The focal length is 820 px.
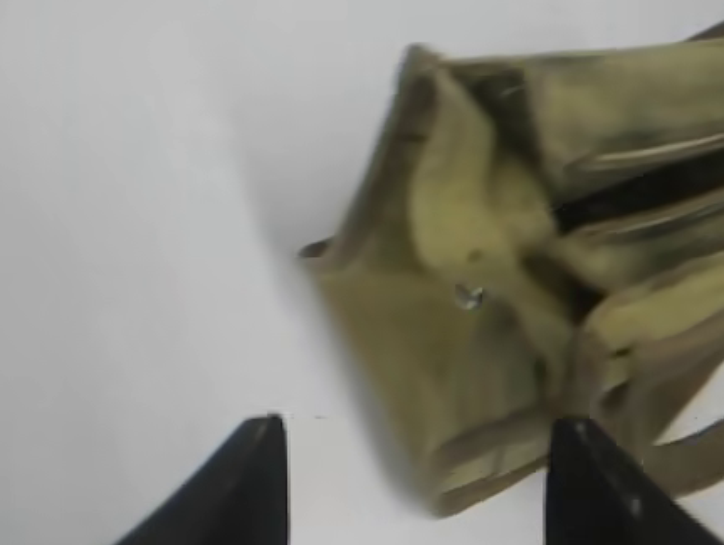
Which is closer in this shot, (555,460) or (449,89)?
(555,460)

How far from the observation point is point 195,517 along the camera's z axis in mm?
89

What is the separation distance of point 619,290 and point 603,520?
153 millimetres

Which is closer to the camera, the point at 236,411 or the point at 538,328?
the point at 538,328

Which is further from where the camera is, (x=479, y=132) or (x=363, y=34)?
(x=363, y=34)

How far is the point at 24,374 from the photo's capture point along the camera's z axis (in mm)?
391

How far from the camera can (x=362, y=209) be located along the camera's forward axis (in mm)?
323

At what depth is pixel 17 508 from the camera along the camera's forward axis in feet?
1.211

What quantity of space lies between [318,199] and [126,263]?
0.104 m

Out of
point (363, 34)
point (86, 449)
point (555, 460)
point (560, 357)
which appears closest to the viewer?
point (555, 460)

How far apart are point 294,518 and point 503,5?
1.104 feet

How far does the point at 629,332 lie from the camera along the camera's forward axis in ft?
0.776

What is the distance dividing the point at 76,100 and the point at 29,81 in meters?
0.026

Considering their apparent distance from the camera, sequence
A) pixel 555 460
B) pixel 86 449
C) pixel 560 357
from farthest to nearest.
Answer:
pixel 86 449 > pixel 560 357 > pixel 555 460

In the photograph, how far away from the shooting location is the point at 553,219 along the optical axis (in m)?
0.264

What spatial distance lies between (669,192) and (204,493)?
0.225 m

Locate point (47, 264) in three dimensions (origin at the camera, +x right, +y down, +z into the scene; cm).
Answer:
(-15.2, -0.4, 41.2)

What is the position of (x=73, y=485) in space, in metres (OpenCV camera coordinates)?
(-0.127, 0.094, 0.376)

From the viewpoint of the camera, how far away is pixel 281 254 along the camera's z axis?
433mm

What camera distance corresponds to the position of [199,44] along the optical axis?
0.474 meters

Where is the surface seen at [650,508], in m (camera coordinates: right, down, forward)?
(0.032, 0.026, 0.090)

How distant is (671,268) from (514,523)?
0.194m

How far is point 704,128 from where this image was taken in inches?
10.55
